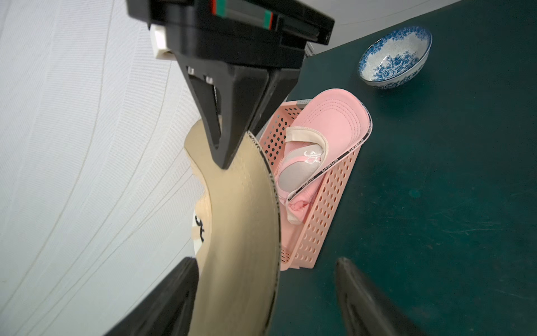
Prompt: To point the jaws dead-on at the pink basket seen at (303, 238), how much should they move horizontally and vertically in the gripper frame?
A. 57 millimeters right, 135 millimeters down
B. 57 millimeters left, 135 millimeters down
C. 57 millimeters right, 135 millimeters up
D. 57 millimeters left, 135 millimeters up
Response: A.

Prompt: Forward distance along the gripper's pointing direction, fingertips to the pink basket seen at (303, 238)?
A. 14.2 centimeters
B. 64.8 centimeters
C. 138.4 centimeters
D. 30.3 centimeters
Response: A.

